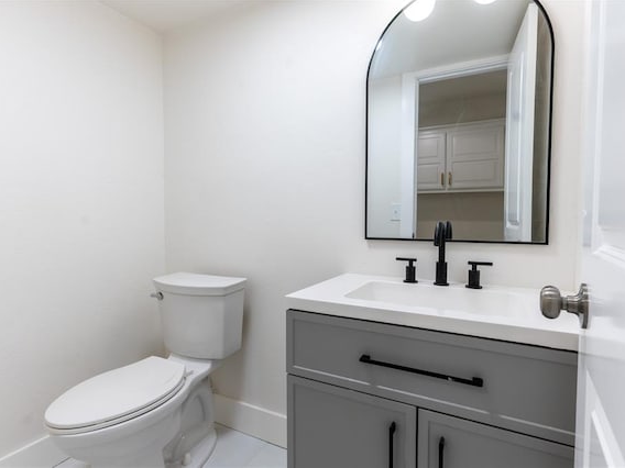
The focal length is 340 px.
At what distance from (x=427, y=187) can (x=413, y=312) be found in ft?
2.05

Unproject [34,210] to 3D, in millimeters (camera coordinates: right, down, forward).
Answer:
(-1194, -102, 1487)

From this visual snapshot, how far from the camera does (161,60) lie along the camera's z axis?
6.59 ft

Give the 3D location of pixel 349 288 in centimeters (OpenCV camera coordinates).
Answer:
(13, 19, 121)

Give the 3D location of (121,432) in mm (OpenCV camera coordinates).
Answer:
(-628, 654, 1139)

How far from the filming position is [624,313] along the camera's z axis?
13.2 inches

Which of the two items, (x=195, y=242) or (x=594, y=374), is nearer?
(x=594, y=374)

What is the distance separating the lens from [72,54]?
5.26 feet

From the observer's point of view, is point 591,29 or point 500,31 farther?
point 500,31

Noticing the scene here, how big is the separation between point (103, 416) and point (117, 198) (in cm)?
109

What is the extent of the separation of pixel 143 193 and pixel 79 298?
0.62 m

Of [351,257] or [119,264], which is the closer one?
[351,257]

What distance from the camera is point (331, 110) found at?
152 centimetres

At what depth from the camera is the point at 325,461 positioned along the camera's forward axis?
104cm

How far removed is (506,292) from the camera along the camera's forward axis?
45.1 inches

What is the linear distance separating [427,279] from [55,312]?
1.64 metres

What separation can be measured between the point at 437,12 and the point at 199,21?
1.26 meters

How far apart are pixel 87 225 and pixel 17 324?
0.50 m

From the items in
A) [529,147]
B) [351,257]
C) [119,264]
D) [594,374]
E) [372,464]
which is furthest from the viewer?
[119,264]

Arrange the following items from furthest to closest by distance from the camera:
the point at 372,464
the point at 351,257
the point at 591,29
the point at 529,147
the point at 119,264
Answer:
the point at 119,264 → the point at 351,257 → the point at 529,147 → the point at 372,464 → the point at 591,29

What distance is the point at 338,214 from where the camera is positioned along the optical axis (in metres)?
1.52

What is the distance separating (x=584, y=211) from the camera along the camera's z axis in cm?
58

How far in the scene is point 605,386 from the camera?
40 cm
